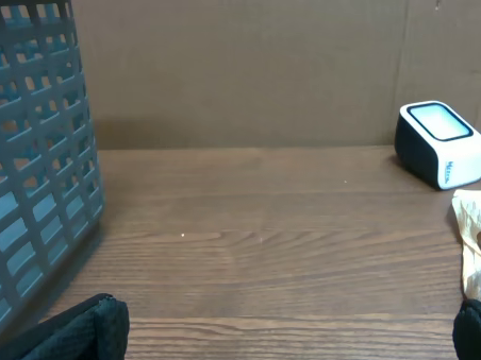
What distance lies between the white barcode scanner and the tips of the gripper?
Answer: ~42.7 cm
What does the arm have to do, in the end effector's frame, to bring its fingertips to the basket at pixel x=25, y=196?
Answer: 19.5 cm to the left / 4.4 cm down / 15.6 cm forward
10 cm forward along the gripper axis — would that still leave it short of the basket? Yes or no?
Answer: yes
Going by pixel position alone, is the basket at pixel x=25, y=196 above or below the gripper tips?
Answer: above
